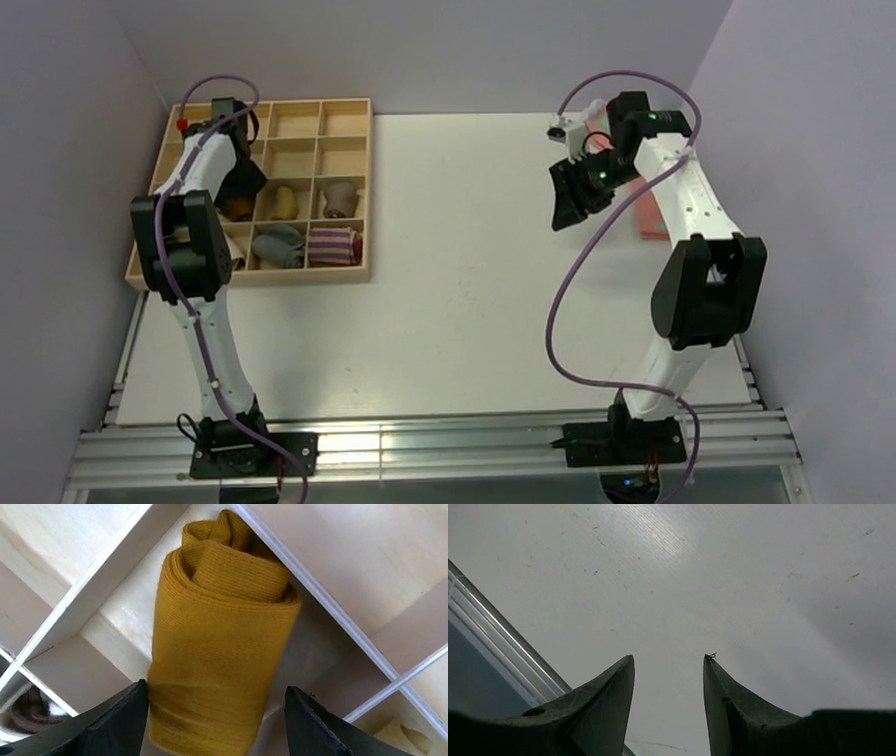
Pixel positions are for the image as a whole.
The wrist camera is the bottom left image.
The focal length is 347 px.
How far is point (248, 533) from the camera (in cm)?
12.7
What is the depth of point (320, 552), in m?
0.15
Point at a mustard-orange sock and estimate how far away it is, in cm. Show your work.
Position in the image: (218, 640)
Opposite edges: (154, 616), (280, 660)
Span in pixels = sqrt((280 - 154)^2 + (660 - 616)^2) = 133 px
True span: about 5.0 cm
Distance from the camera = focal length * true span / span in pixels = 347 * 5.0 / 133 = 13.0 cm
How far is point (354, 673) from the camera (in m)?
0.15
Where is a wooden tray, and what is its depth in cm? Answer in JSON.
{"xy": [81, 507], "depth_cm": 16.1}
